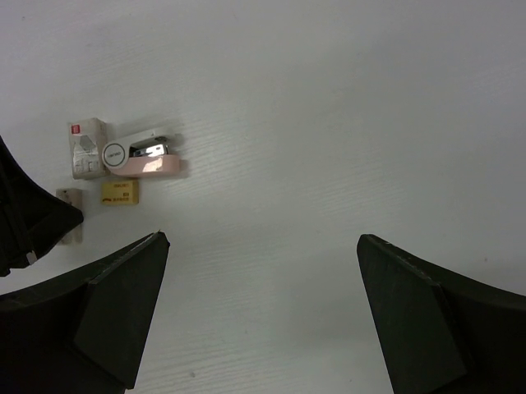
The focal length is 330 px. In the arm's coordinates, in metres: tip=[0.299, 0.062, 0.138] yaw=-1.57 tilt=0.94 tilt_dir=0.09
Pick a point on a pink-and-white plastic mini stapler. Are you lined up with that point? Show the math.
Pink-and-white plastic mini stapler: pixel (140, 155)
Where the gripper would land if lowered vertically: (282, 230)
Error right in the image ≈ -0.124 m
Error up in the image ≈ 0.068 m
Image right, in the arm's axes = (cos(yaw), sin(yaw)) = (cos(-1.57), sin(-1.57)) = (0.001, -1.000)
Image up, in the arm's axes = (-sin(yaw), cos(yaw)) = (1.000, 0.001)
Move = error right × image right + error up × image up = -0.124 × (0.001, -1.000) + 0.068 × (1.000, 0.001) = (0.068, 0.124) m
New position = tip + move = (0.299, 0.062) + (0.068, 0.124) = (0.367, 0.186) m
Length of the move = √(0.068² + 0.124²) = 0.141 m
Lined up (within 0.02 m)? 0.141 ≥ 0.02, so no
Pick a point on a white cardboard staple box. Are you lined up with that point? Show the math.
White cardboard staple box: pixel (88, 139)
Where the gripper would land if lowered vertically: (282, 230)
Error right in the image ≈ -0.180 m
Error up in the image ≈ 0.086 m
Image right, in the arm's axes = (cos(yaw), sin(yaw)) = (cos(-1.57), sin(-1.57)) = (0.001, -1.000)
Image up, in the arm's axes = (-sin(yaw), cos(yaw)) = (1.000, 0.001)
Move = error right × image right + error up × image up = -0.180 × (0.001, -1.000) + 0.086 × (1.000, 0.001) = (0.086, 0.180) m
New position = tip + move = (0.299, 0.062) + (0.086, 0.180) = (0.385, 0.242) m
Length of the move = √(0.086² + 0.180²) = 0.199 m
Lined up (within 0.02 m)? 0.199 ≥ 0.02, so no
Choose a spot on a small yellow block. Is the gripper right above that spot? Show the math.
Small yellow block: pixel (123, 192)
Where the gripper would land if lowered vertically: (282, 230)
Error right in the image ≈ -0.145 m
Error up in the image ≈ 0.036 m
Image right, in the arm's axes = (cos(yaw), sin(yaw)) = (cos(-1.57), sin(-1.57)) = (0.001, -1.000)
Image up, in the arm's axes = (-sin(yaw), cos(yaw)) = (1.000, 0.001)
Move = error right × image right + error up × image up = -0.145 × (0.001, -1.000) + 0.036 × (1.000, 0.001) = (0.036, 0.145) m
New position = tip + move = (0.299, 0.062) + (0.036, 0.145) = (0.335, 0.207) m
Length of the move = √(0.036² + 0.145²) = 0.149 m
Lined up (within 0.02 m)? 0.149 ≥ 0.02, so no
